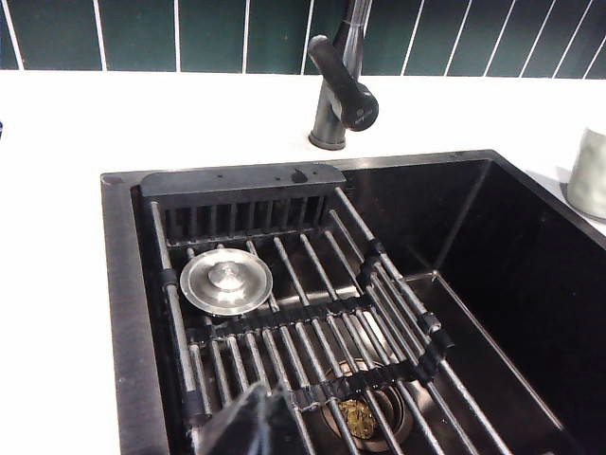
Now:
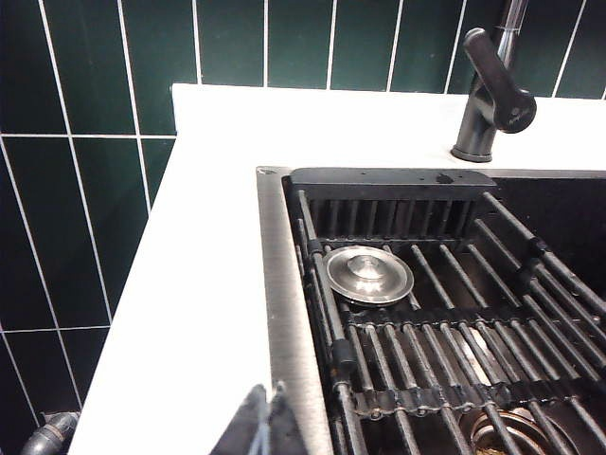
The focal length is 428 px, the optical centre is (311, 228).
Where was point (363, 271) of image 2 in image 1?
[223, 282]
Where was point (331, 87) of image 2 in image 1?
[182, 69]
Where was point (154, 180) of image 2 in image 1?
out of view
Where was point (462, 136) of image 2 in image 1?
[318, 124]
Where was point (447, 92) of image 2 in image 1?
[303, 73]
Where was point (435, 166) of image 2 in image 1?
[291, 159]
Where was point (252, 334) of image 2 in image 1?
[100, 404]
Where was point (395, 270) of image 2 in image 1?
[256, 274]
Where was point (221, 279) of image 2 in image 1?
[64, 338]
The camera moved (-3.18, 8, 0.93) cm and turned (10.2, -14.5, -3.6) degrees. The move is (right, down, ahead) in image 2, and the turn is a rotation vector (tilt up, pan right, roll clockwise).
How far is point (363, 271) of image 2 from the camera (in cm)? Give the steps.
Same point in image 1: (223, 282)
Lens distortion: small
With the camera's turn undone = (223, 282) rotated by (-10.2, 14.5, 3.6) degrees = (326, 358)
Parallax in y = 358 - 271 = 87 px
Pixels from centre = 358 - 228 = 130 px
Depth = (focal length * move down - pixels from centre * move ahead) / parallax = (428 * 8 - 130 * 0.93) / 87 = (3424 - 120.9) / 87 = 3303.1 / 87 = 38.0 cm
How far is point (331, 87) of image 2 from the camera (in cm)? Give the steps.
Same point in image 1: (182, 69)
Lens distortion: small
With the camera's turn undone = (182, 69) rotated by (-10.2, 14.5, 3.6) degrees = (304, 152)
Parallax in y = 152 - 87 = 65 px
Pixels from centre = 152 - 228 = -76 px
Depth = (focal length * move down - pixels from centre * move ahead) / parallax = (428 * 8 - (-76) * 0.93) / 65 = (3424 - (-70.68)) / 65 = 3494.68 / 65 = 53.8 cm
